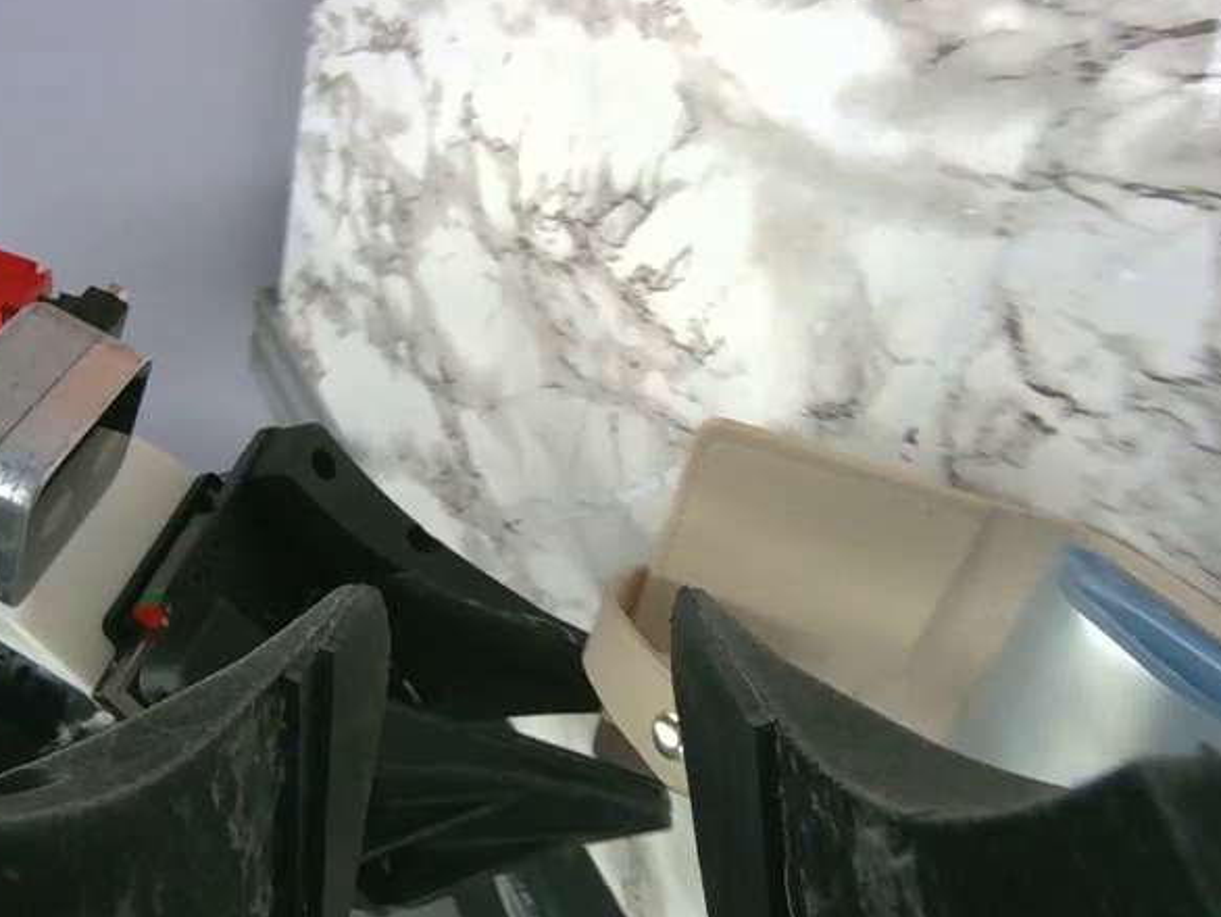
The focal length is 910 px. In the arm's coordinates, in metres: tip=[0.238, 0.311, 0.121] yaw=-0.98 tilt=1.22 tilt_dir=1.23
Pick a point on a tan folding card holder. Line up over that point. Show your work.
Tan folding card holder: pixel (880, 569)
Spot straight below the gripper: (837, 574)
Offset right in the image ≈ 0.006 m
Offset up in the image ≈ 0.001 m
Image right, in the arm's axes = (cos(yaw), sin(yaw)) = (cos(-0.98), sin(-0.98)) = (0.557, -0.830)
Image up, in the arm's axes = (-sin(yaw), cos(yaw)) = (0.830, 0.557)
Move = offset right × image right + offset up × image up = 0.006 × (0.557, -0.830) + 0.001 × (0.830, 0.557) = (0.004, -0.004) m
Goal = tip + move = (0.238, 0.311) + (0.004, -0.004) = (0.242, 0.307) m
Length of the move = √(0.004² + (-0.004)²) = 0.006 m
Lined up to begin with (within 0.02 m)? 0.006 < 0.02, so yes
